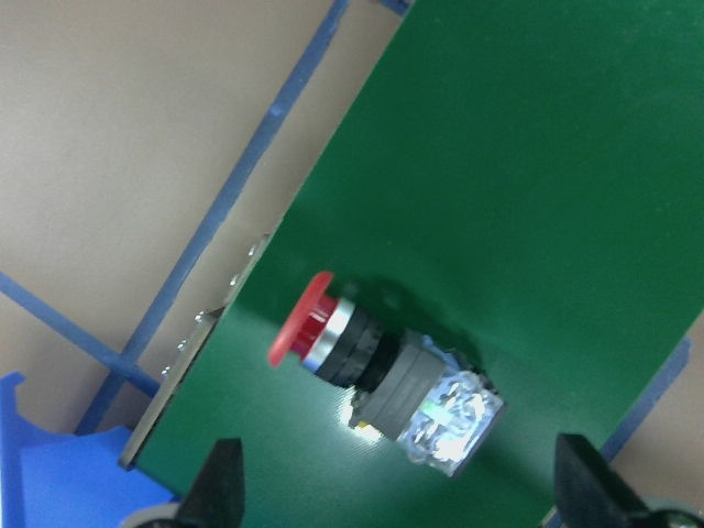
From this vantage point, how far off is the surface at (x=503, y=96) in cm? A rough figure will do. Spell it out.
nineteen centimetres
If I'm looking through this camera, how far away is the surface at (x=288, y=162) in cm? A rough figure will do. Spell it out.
twenty-seven centimetres
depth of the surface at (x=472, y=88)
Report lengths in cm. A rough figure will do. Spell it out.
nineteen centimetres
